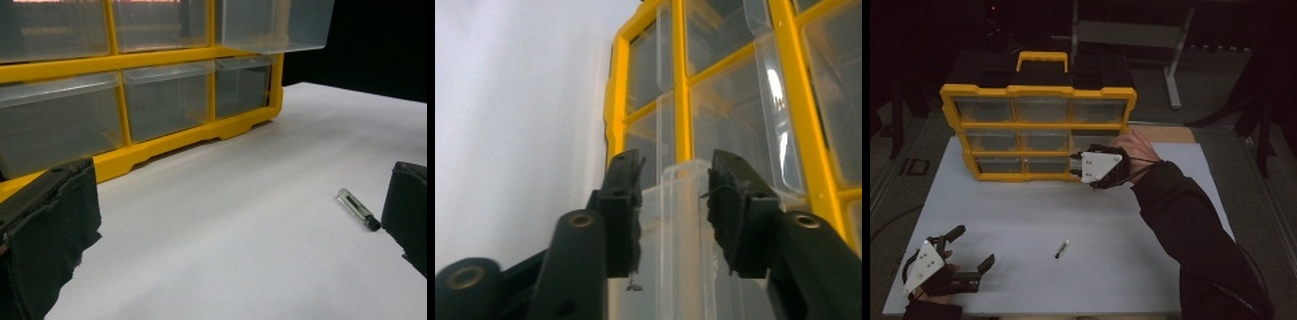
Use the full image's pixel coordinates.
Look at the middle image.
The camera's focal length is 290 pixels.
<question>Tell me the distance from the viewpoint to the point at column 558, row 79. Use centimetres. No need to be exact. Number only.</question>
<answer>31</answer>
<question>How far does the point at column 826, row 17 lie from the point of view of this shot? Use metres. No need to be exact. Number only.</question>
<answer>0.18</answer>
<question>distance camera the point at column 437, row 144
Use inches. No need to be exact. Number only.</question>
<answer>9</answer>
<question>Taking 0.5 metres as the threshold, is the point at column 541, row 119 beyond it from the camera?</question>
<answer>No</answer>
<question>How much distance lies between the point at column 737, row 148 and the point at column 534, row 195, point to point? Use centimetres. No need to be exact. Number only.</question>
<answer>18</answer>
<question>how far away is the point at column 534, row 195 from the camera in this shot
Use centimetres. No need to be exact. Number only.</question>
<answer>26</answer>
